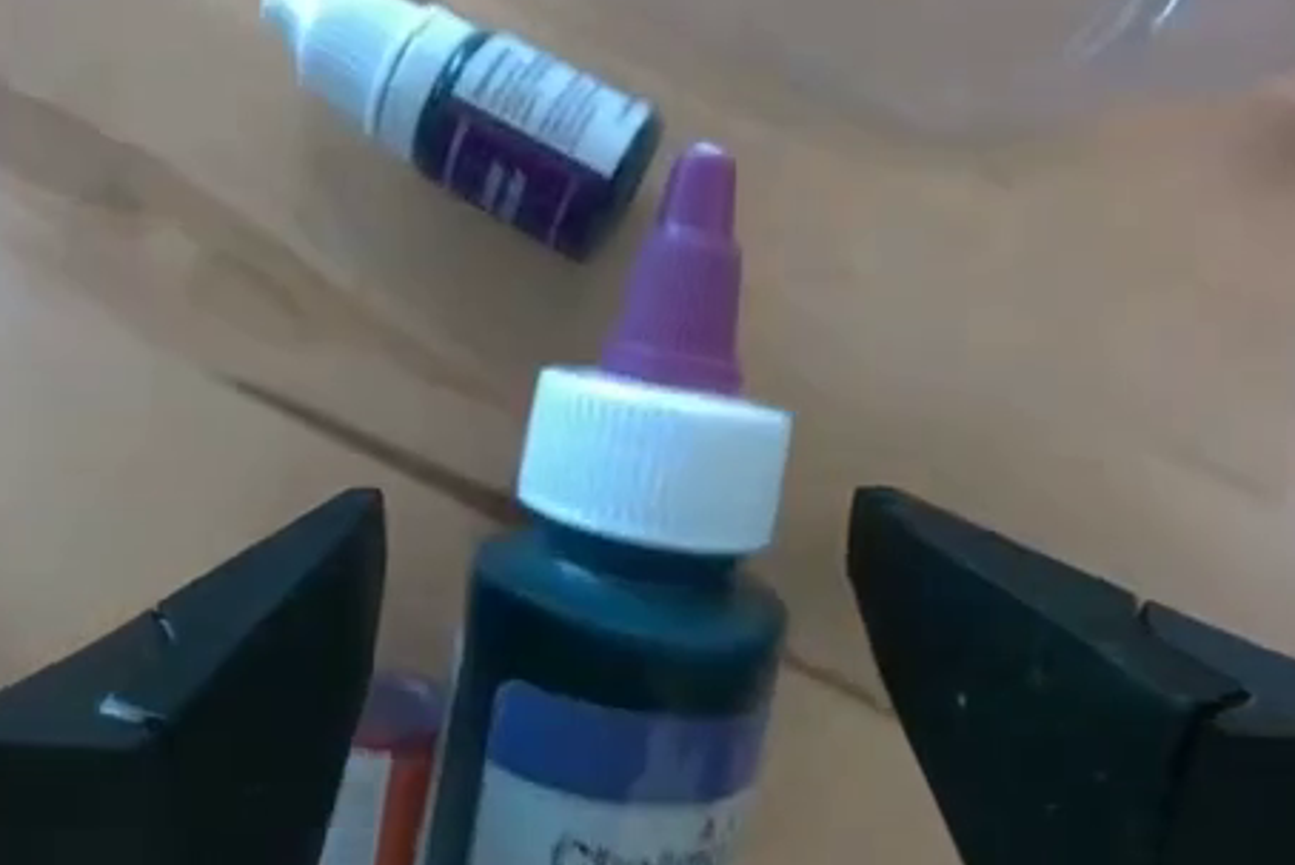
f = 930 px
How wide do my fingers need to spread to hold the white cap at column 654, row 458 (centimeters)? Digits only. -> 1.5
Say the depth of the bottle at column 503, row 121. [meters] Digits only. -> 0.099
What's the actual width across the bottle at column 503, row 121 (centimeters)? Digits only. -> 1.6
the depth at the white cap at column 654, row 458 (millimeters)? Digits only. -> 86
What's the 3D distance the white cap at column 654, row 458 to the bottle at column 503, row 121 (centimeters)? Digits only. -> 4.0
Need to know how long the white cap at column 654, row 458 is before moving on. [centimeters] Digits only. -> 2.5
